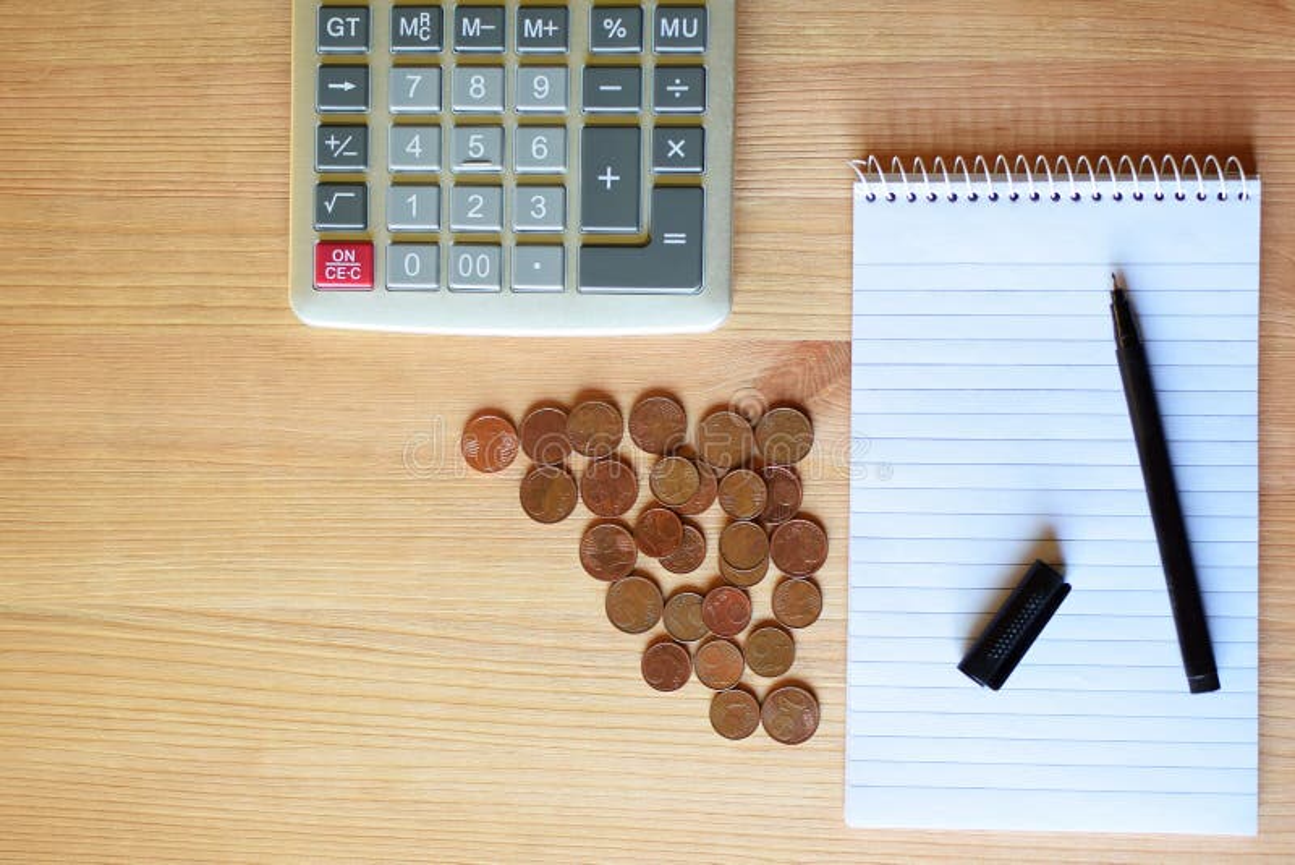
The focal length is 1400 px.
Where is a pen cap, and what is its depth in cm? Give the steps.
Location: (1015, 626)
Endpoints: (976, 681), (1056, 572)
Size in the image = sqrt((1056 - 976)^2 + (681 - 572)^2) = 135 px
Actual size: about 4.3 cm
Depth = focal length * actual size / size in the image = 1400 * 4.3 / 135 = 44.6 cm
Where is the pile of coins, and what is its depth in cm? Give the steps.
Location: (680, 541)
Endpoints: (554, 405), (816, 726)
Size in the image = sqrt((816 - 554)^2 + (726 - 405)^2) = 414 px
Actual size: about 13.6 cm
Depth = focal length * actual size / size in the image = 1400 * 13.6 / 414 = 46.0 cm
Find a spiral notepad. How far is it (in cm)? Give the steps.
Location: (1049, 488)
Endpoints: (1044, 828), (1054, 162)
Size in the image = sqrt((1054 - 1044)^2 + (828 - 162)^2) = 666 px
Actual size: about 21.5 cm
Depth = focal length * actual size / size in the image = 1400 * 21.5 / 666 = 45.2 cm
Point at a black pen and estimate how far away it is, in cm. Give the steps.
Location: (1163, 499)
Endpoints: (1114, 276), (1205, 690)
Size in the image = sqrt((1205 - 1114)^2 + (690 - 276)^2) = 424 px
Actual size: about 13.4 cm
Depth = focal length * actual size / size in the image = 1400 * 13.4 / 424 = 44.2 cm
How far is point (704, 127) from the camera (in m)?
0.442
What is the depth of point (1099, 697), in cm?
45.0
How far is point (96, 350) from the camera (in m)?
0.471
